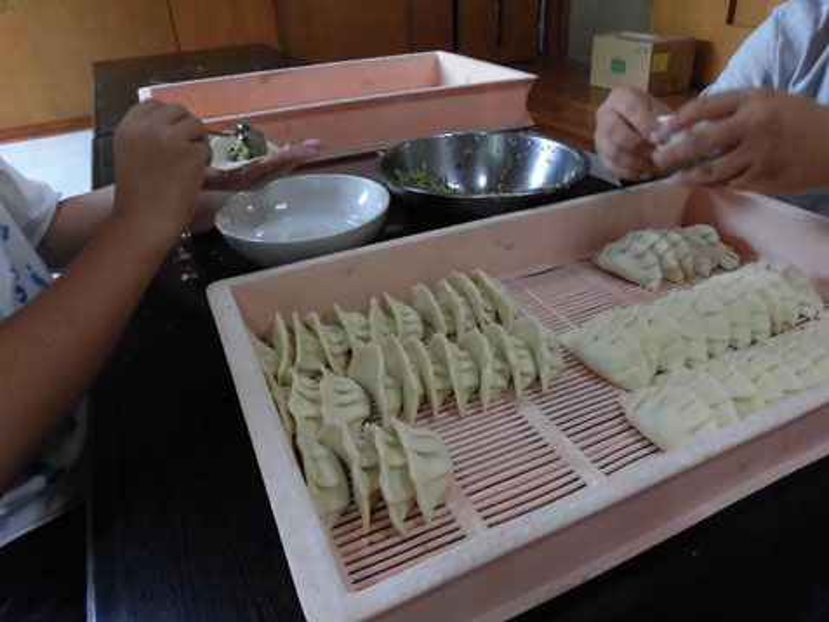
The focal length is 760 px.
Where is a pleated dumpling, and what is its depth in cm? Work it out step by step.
Location: (393, 476)
Edge pixels: (381, 428), (407, 534)
Size in pixels = sqrt((407 - 381)^2 + (534 - 428)^2) = 109 px
Actual size: about 7.4 cm
Depth = focal length * actual size / size in pixels = 760 * 7.4 / 109 = 51.6 cm
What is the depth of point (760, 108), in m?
0.612
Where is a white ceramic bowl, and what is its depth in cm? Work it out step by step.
Location: (303, 218)
Edge pixels: (219, 231), (388, 204)
Size in pixels = sqrt((388 - 219)^2 + (231 - 204)^2) = 171 px
Actual size: about 17.6 cm
Depth = focal length * actual size / size in pixels = 760 * 17.6 / 171 = 78.2 cm
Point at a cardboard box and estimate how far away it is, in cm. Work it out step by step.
Location: (642, 61)
Edge pixels: (593, 59), (692, 63)
Size in pixels = sqrt((692 - 593)^2 + (63 - 59)^2) = 99 px
Actual size: about 29.8 cm
Depth = focal length * actual size / size in pixels = 760 * 29.8 / 99 = 228.8 cm
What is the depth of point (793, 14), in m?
0.800
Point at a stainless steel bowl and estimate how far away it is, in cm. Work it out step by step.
Location: (482, 171)
Edge pixels: (379, 174), (588, 169)
Size in pixels = sqrt((588 - 379)^2 + (174 - 169)^2) = 209 px
Actual size: about 23.9 cm
Depth = focal length * actual size / size in pixels = 760 * 23.9 / 209 = 86.9 cm
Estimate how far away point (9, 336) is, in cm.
51.8
